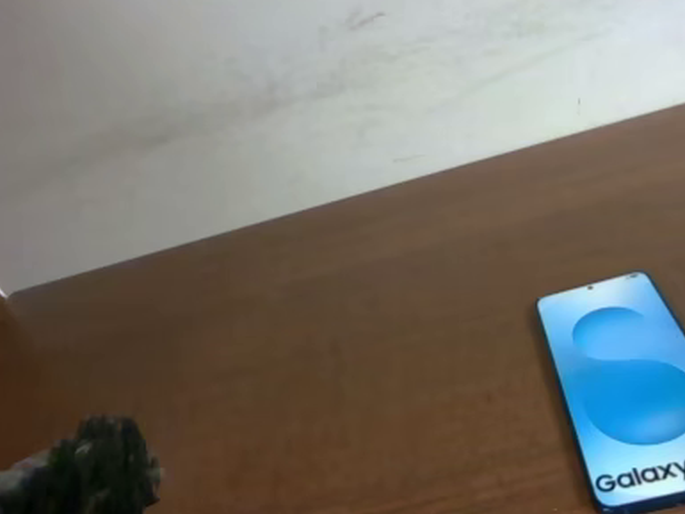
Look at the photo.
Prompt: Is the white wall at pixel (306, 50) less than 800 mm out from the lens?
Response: Yes.

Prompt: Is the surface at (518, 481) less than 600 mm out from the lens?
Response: Yes.

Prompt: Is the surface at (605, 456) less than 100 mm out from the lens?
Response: No.

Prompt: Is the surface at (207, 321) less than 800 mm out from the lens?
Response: Yes.

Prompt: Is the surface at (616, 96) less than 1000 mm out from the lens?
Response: Yes.

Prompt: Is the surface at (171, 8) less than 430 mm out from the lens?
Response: No.

